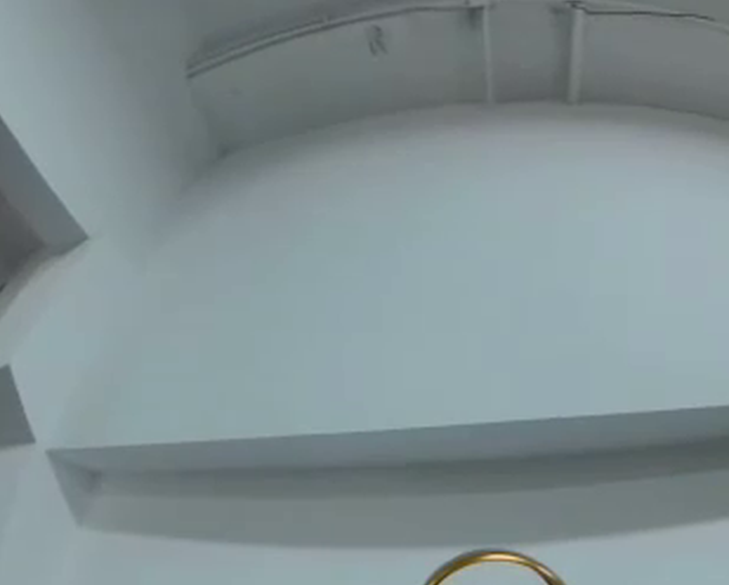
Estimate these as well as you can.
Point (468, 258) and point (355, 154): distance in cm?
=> 81 centimetres
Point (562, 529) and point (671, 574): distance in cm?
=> 20 centimetres
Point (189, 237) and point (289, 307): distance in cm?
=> 67 centimetres
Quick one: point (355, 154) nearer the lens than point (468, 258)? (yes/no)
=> No
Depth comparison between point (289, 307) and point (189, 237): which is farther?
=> Point (189, 237)
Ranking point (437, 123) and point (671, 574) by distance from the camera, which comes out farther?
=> Point (437, 123)
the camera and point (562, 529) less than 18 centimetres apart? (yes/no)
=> No
